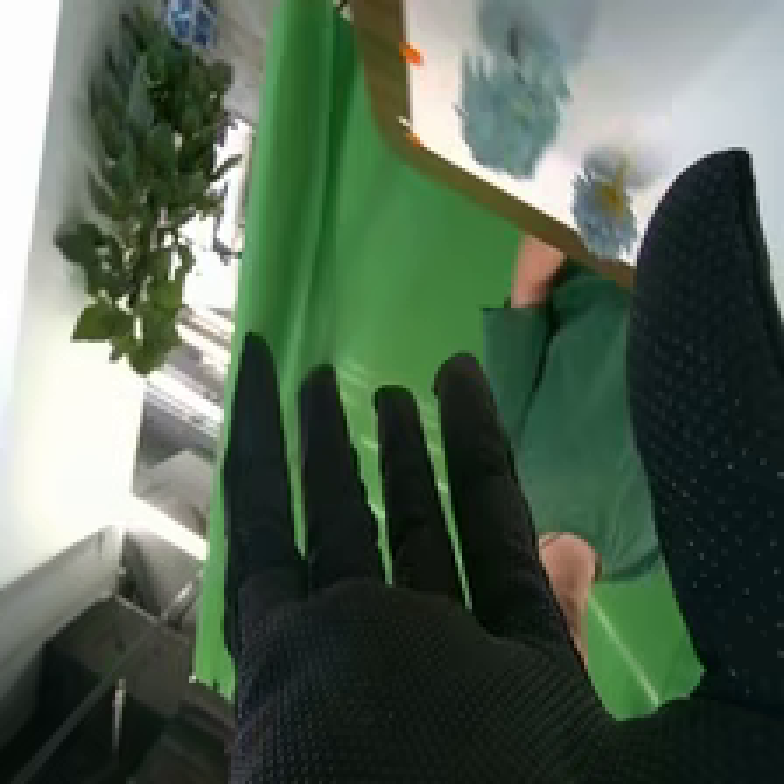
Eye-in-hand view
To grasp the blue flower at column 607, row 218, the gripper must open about 3 cm.
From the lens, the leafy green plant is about 264 cm away.
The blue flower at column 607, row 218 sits 21 cm from the camera.
